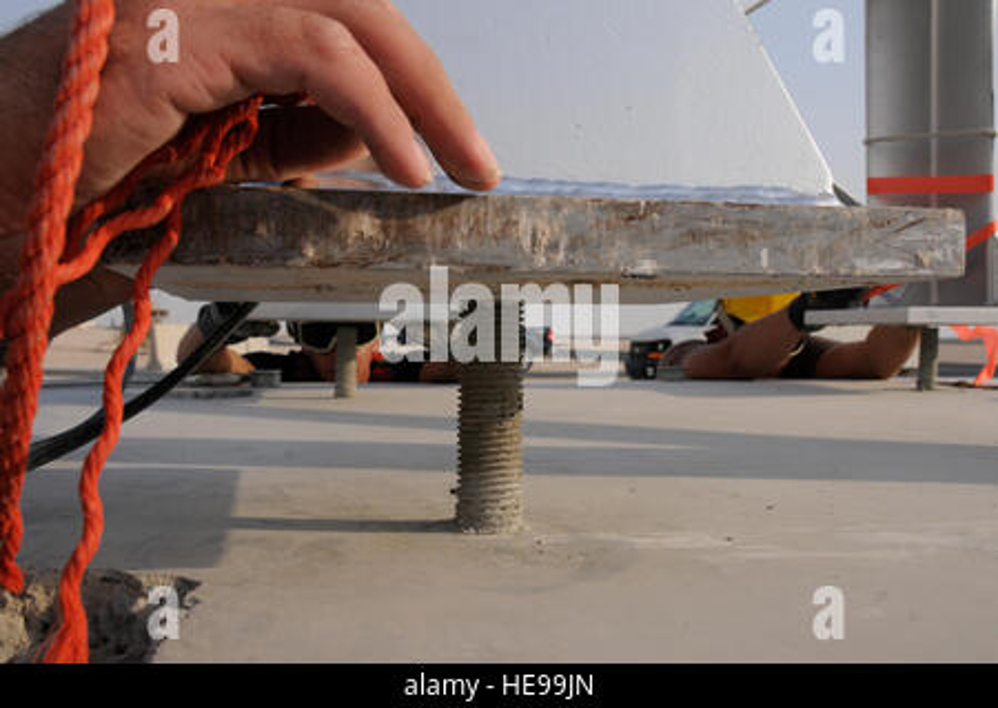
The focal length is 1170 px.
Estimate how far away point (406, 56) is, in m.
0.463
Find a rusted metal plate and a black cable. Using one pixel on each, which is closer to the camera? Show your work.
Rusted metal plate: pixel (533, 247), depth ~ 51.7 cm
Black cable: pixel (140, 400), depth ~ 66.7 cm
Compare the depths: 51.7 < 66.7
Closer: rusted metal plate
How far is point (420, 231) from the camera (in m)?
0.509
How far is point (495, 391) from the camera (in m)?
0.730
